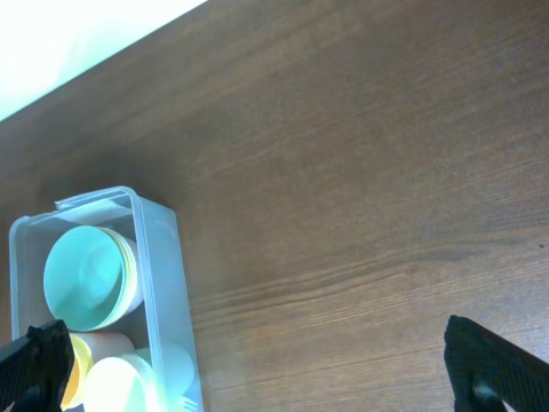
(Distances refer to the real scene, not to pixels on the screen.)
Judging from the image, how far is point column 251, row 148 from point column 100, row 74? ~28.8 centimetres.
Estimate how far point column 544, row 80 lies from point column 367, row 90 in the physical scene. ~16.4 centimetres.
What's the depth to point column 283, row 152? ~44.1 centimetres.
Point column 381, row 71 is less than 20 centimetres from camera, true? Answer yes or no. No.
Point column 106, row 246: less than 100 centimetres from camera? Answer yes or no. Yes.
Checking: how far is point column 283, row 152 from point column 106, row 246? ~25.0 centimetres.
